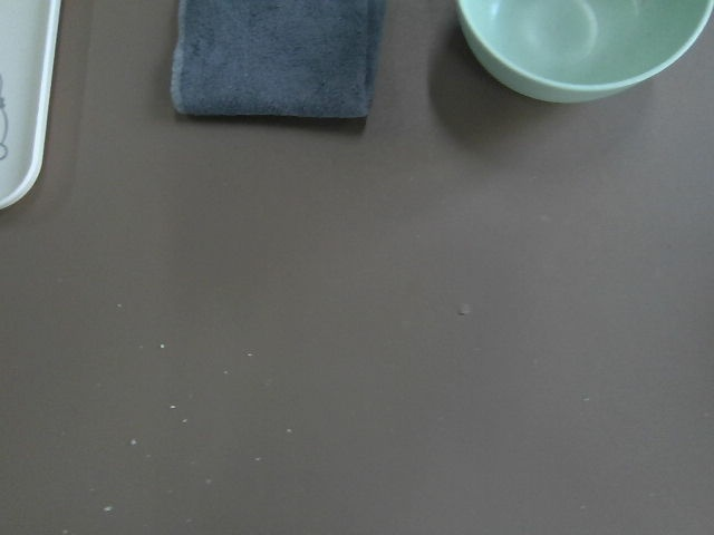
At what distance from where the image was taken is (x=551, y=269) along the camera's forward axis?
0.306 m

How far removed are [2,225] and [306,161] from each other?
19.9cm

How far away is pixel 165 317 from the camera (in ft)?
1.035

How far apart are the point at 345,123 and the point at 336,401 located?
0.563ft

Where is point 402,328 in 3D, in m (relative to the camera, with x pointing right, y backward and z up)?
(0.026, -0.307, -0.037)

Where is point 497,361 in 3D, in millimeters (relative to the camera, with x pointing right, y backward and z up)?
(81, -301, -56)

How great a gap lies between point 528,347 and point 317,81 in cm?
20.5

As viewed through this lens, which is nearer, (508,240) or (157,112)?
(508,240)

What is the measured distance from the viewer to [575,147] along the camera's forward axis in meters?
0.315

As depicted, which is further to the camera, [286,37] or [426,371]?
[286,37]

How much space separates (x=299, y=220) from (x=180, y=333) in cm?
10.0

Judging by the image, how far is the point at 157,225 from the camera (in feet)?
1.060

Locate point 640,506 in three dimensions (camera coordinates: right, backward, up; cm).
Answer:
(15.8, -28.7, -13.5)

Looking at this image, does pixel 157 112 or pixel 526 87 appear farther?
pixel 157 112

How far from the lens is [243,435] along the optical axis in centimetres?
30.4

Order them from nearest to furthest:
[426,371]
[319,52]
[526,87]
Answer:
[526,87] < [426,371] < [319,52]

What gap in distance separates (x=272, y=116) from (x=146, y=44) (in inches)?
3.94

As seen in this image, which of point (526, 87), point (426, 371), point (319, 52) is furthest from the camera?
point (319, 52)

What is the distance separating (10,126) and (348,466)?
30.6 centimetres

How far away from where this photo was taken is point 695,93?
1.032ft

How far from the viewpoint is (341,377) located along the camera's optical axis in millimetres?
305

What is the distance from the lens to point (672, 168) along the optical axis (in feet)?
1.016

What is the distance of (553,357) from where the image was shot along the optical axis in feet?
0.984
